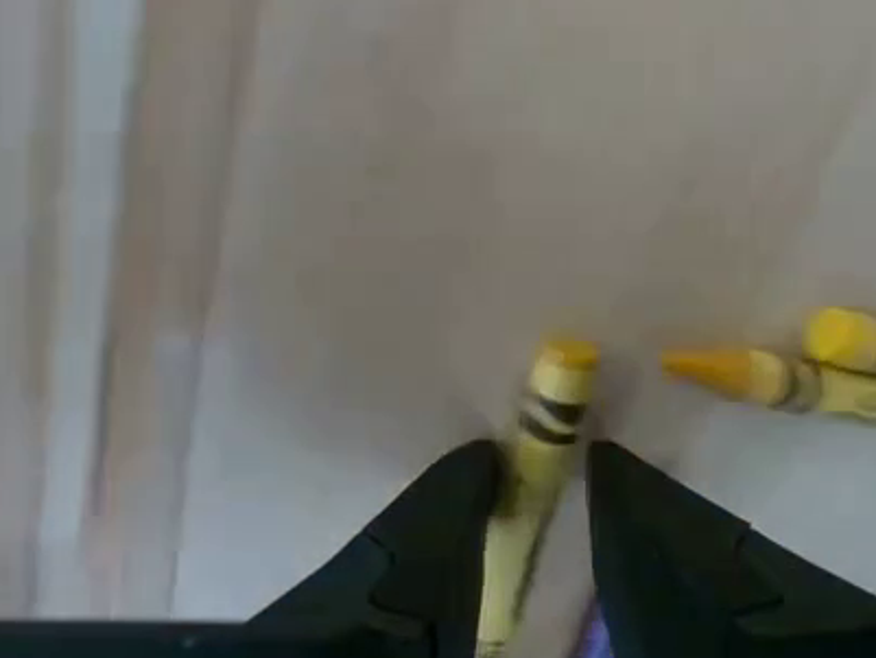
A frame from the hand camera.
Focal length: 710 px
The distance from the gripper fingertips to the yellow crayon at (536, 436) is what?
1.1 cm

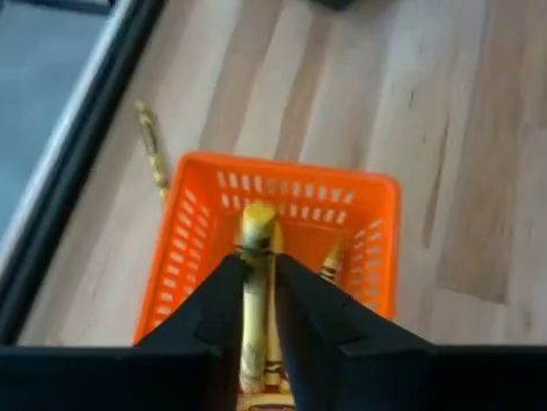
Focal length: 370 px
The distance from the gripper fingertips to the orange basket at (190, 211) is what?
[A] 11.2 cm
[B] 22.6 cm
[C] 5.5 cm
A

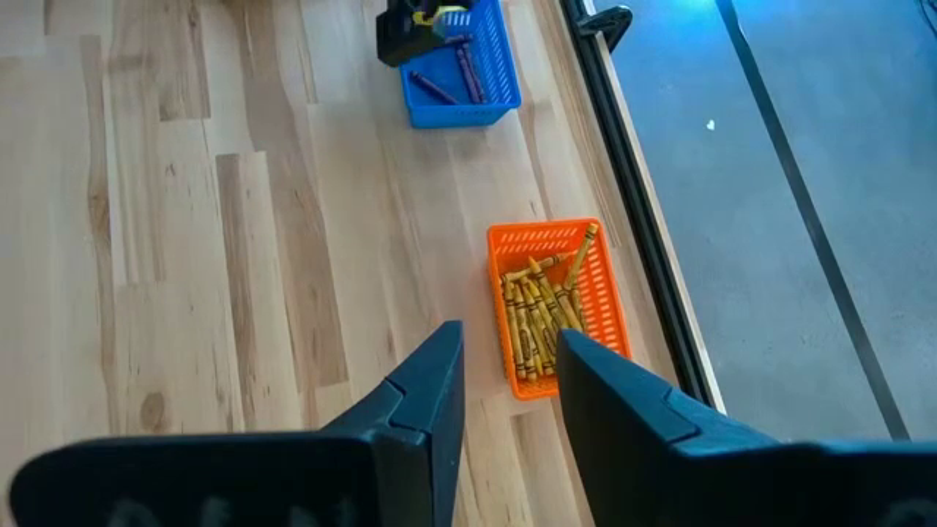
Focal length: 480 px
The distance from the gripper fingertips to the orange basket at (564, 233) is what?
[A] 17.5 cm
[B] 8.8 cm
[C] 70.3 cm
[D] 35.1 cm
D

